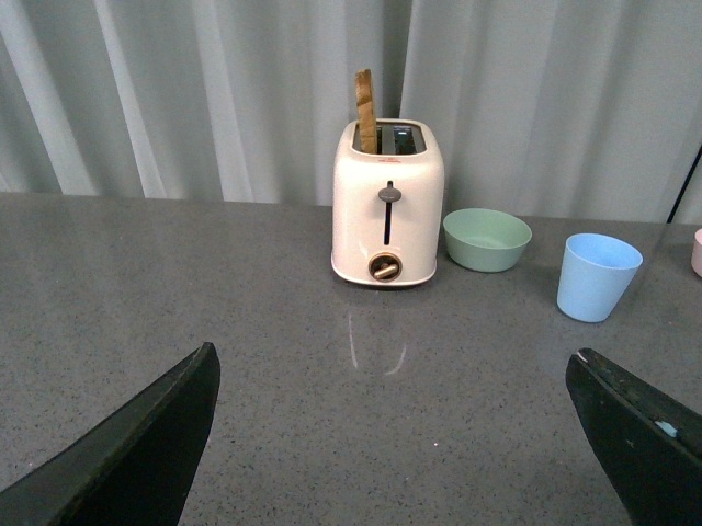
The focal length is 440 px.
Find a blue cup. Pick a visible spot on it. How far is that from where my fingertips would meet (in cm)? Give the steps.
Where the fingertips would meet: at (389, 361), depth ~ 10.2 cm
Blue cup: at (581, 293), depth ~ 48.8 cm
Ahead = object depth - fingertip depth = 48.8 - 10.2 = 38.6 cm
Right of the fingertips ~ 25.0 cm
Down from the fingertips ~ 0.5 cm
Total distance = sqrt(ahead**2 + right**2 + down**2) = sqrt(38.6**2 + 25.0**2 + 0.5**2) = 46.0 cm
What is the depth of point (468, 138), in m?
0.687
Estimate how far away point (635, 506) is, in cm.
8.0
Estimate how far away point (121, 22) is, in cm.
62.9
